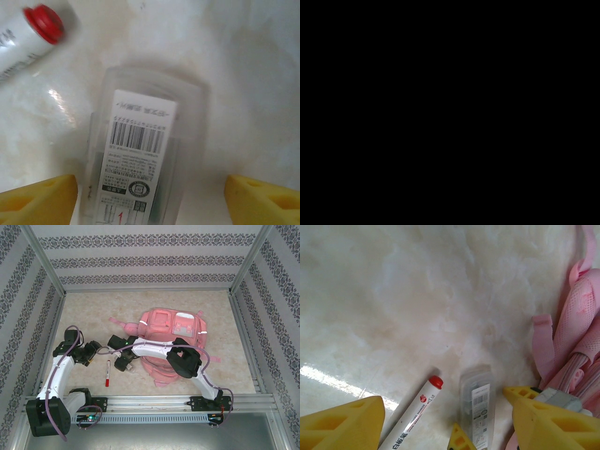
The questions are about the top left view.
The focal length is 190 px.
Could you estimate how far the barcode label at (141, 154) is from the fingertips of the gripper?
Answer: 2.7 centimeters
